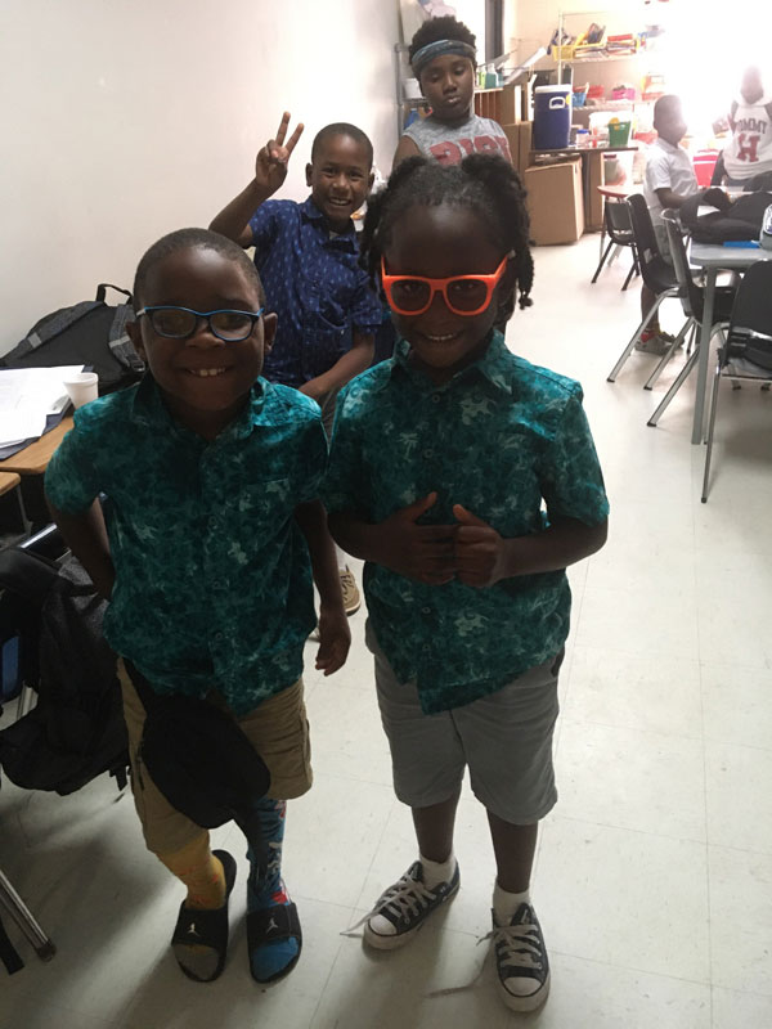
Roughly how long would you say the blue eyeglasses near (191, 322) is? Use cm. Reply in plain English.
The longest visible dimension of the blue eyeglasses near (191, 322) is 12 centimetres.
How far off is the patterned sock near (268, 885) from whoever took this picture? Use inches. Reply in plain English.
In this image, the depth of the patterned sock near (268, 885) is roughly 60 inches.
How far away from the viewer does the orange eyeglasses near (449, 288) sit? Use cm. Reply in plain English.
From the lens, the orange eyeglasses near (449, 288) is about 108 centimetres away.
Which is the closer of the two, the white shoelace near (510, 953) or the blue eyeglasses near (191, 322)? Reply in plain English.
From the camera's viewpoint, the closer of the white shoelace near (510, 953) and the blue eyeglasses near (191, 322) is the blue eyeglasses.
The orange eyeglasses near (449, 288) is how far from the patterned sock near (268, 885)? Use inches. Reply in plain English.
The segment joining the patterned sock near (268, 885) and the orange eyeglasses near (449, 288) has a length of 36 inches.
